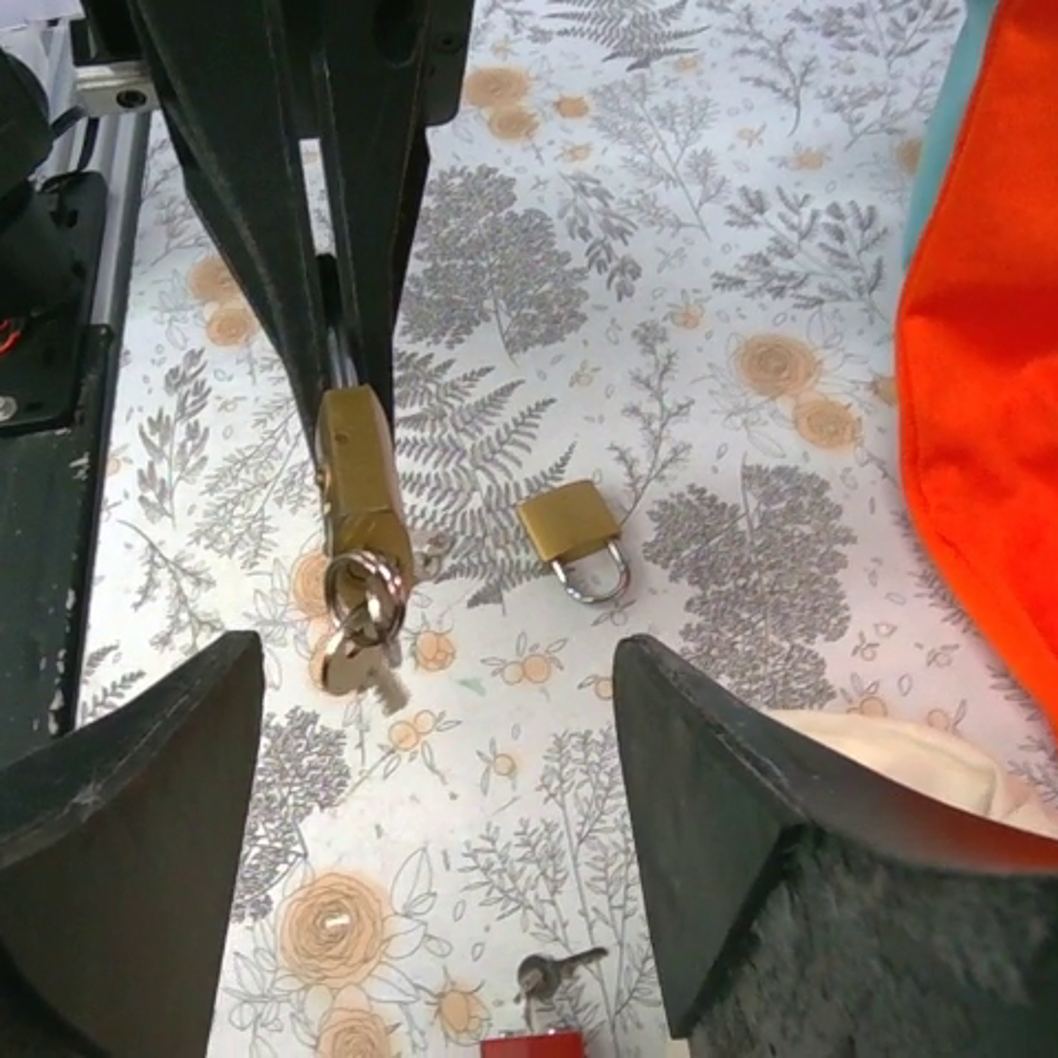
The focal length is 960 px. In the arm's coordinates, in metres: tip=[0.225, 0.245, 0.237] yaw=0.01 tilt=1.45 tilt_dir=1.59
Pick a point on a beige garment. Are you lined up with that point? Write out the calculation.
Beige garment: at (918, 754)
Where the gripper would land, going straight down: (506, 940)
Error right in the picture ≈ 0.133 m
Error up in the picture ≈ 0.039 m
Picture right, in the arm's axes = (cos(yaw), sin(yaw)) = (cos(0.01), sin(0.01)) = (1.000, 0.010)
Picture up, in the arm's axes = (-sin(yaw), cos(yaw)) = (-0.010, 1.000)
Move = error right × picture right + error up × picture up = 0.133 × (1.000, 0.010) + 0.039 × (-0.010, 1.000) = (0.133, 0.040) m
Goal = tip + move = (0.225, 0.245) + (0.133, 0.040) = (0.358, 0.285) m
Length of the move = √(0.133² + 0.040²) = 0.139 m
Lined up (within 0.02 m)? 0.139 ≥ 0.02, so no
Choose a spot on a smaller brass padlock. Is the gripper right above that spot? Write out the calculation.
Smaller brass padlock: at (567, 519)
Where the gripper would land, going straight down: (506, 940)
Error right in the picture ≈ 0.035 m
Error up in the picture ≈ 0.170 m
Picture right, in the arm's axes = (cos(yaw), sin(yaw)) = (cos(0.01), sin(0.01)) = (1.000, 0.010)
Picture up, in the arm's axes = (-sin(yaw), cos(yaw)) = (-0.010, 1.000)
Move = error right × picture right + error up × picture up = 0.035 × (1.000, 0.010) + 0.170 × (-0.010, 1.000) = (0.033, 0.170) m
Goal = tip + move = (0.225, 0.245) + (0.033, 0.170) = (0.258, 0.415) m
Length of the move = √(0.033² + 0.170²) = 0.173 m
Lined up (within 0.02 m)? 0.173 ≥ 0.02, so no
